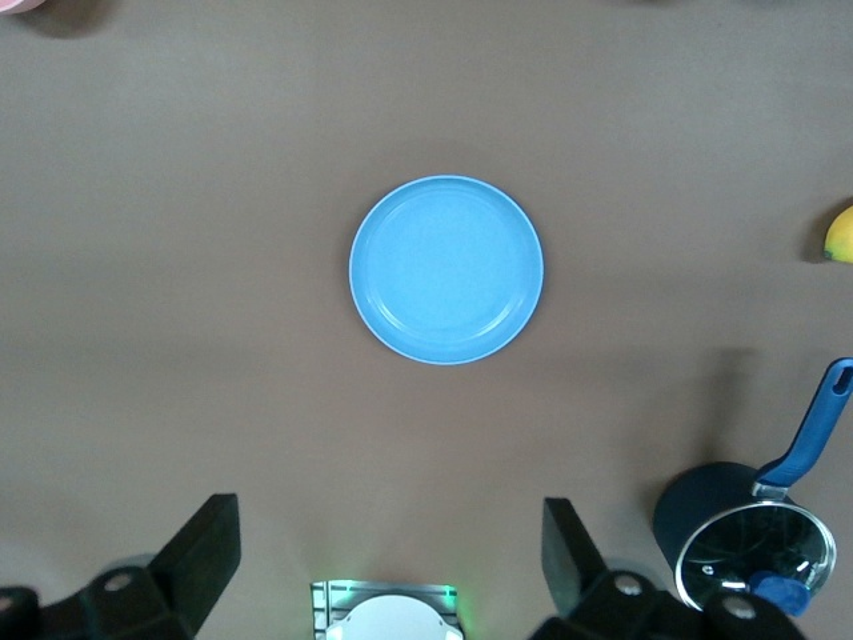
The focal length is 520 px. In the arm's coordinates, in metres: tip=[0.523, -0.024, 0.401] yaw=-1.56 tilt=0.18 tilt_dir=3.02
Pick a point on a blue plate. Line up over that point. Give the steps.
Blue plate: at (445, 260)
Going straight down, the gripper lands at: (424, 268)
Gap right in the picture ≈ 0.022 m
Gap up in the picture ≈ 0.009 m
Picture right, in the arm's axes = (cos(yaw), sin(yaw)) = (cos(-1.56), sin(-1.56)) = (0.011, -1.000)
Picture up, in the arm's axes = (-sin(yaw), cos(yaw)) = (1.000, 0.011)
Move = gap right * picture right + gap up * picture up = 0.022 * (0.011, -1.000) + 0.009 * (1.000, 0.011) = (0.009, -0.022) m
New position = tip + move = (0.523, -0.024) + (0.009, -0.022) = (0.532, -0.046) m
Distance to move = sqrt(0.009^2 + (-0.022)^2) = 0.024 m
Lined up to begin with (within 0.02 m)? 0.024 >= 0.02, so no
